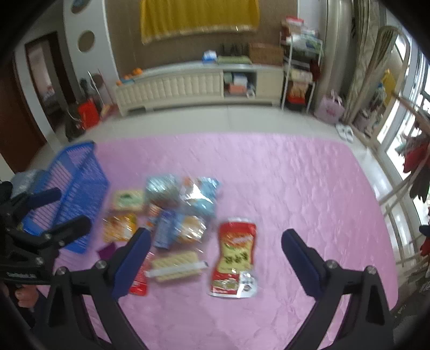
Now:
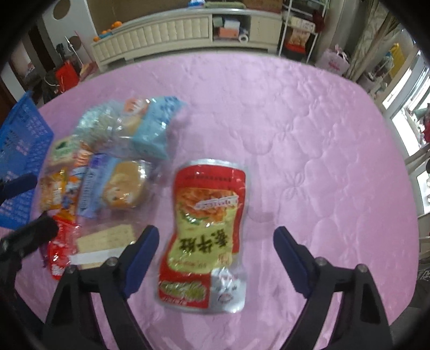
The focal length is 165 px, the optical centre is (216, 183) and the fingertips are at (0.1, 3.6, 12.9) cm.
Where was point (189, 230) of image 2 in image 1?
[229, 252]
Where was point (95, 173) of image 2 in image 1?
[167, 222]
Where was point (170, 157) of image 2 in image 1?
[215, 216]
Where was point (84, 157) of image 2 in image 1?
[156, 211]
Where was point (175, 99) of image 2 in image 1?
[216, 181]
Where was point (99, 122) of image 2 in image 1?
[168, 190]
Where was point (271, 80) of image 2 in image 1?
[272, 159]
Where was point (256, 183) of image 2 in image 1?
[261, 229]
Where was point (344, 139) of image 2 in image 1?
[319, 197]
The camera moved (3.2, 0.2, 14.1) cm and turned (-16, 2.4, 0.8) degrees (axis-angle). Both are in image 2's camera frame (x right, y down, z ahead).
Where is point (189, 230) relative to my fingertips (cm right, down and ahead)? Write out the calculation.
In image 1: (229, 252)
Lens distortion: small
With the camera's turn undone = (229, 252) rotated by (16, -2.4, -0.8) degrees = (222, 202)
Shift in x = 222 - 189 = 33 px
Pixels from centre = 222 - 216 = 6 px
Depth = (focal length * move right - pixels from centre * move ahead) / shift = (165 * 3.2 - 6 * 14.1) / 33 = (528 - 84.6) / 33 = 443.4 / 33 = 13.4 cm
Right of the camera = (x - centre x) * depth / focal length = (189 - 216) * 13.4 / 165 = -2.2 cm
Down from the camera = (y - centre y) * depth / focal length = (230 - 183) * 13.4 / 165 = 3.8 cm
Offset = (right, down, depth) - fingertips = (-2.2, 3.8, 13.4) - (0.1, 3.6, 12.9) = (-2.3, 0.2, 0.5) cm
If I closed now, would that point be between the fingertips? maybe
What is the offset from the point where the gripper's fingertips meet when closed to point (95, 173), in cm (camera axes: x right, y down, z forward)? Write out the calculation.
In image 1: (167, 222)
Lens distortion: too large to triangulate
Depth ~ 13.8 cm
Right of the camera ~ -12.7 cm
Down from the camera ~ -1.1 cm
Offset = (right, down, depth) - fingertips = (-12.7, -1.1, 13.8) - (0.1, 3.6, 12.9) = (-12.8, -4.7, 0.9) cm
If I closed now, would that point be between the fingertips? no
